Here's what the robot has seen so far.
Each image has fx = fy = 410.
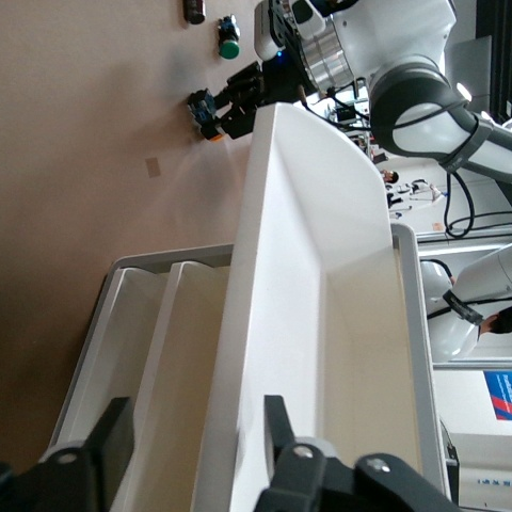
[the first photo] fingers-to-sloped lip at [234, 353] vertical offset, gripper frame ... 0.028m up.
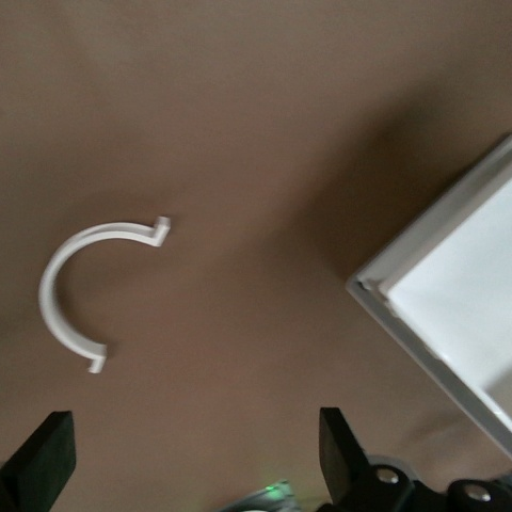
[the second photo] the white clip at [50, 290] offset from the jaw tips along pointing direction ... 0.272m.
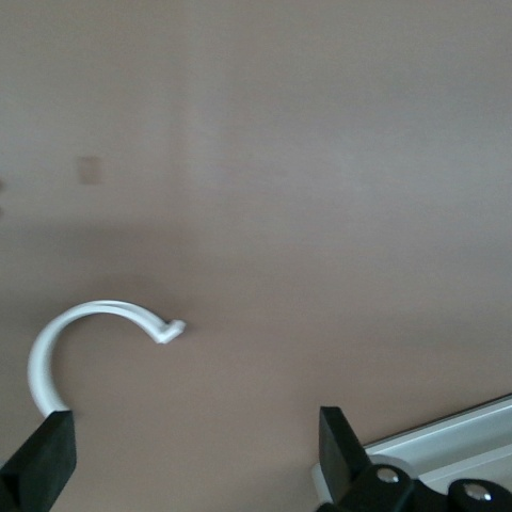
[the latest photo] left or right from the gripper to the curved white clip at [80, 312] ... Left.
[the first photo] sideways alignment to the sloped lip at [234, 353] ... 0.014m to the right.
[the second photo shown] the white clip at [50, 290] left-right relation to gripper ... Left.
